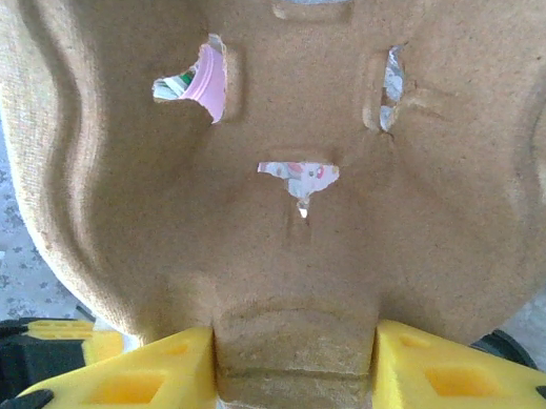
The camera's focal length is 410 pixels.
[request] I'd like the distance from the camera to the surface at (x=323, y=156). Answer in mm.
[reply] Around 99 mm.
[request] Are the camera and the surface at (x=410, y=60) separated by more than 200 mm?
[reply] no
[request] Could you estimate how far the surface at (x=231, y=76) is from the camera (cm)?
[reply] The surface at (x=231, y=76) sits about 9.2 cm away.
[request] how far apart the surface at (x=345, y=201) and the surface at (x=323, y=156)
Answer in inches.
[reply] Around 0.5 in, point to point.
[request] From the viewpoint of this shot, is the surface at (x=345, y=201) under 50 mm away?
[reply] no
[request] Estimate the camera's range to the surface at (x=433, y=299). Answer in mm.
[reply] Somewhere near 85 mm.
